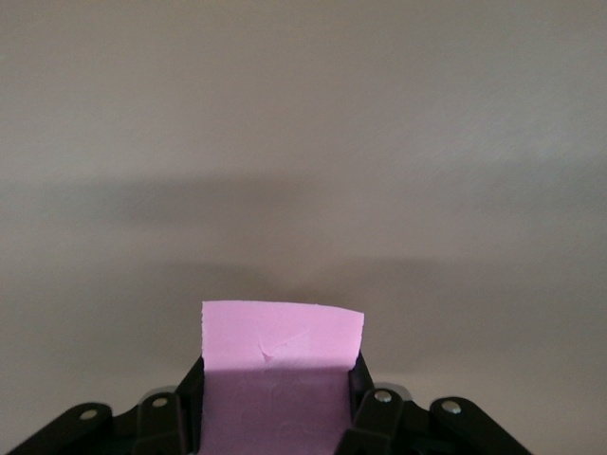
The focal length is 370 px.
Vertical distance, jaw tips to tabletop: 8.7 centimetres
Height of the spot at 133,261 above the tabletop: 0.0 centimetres
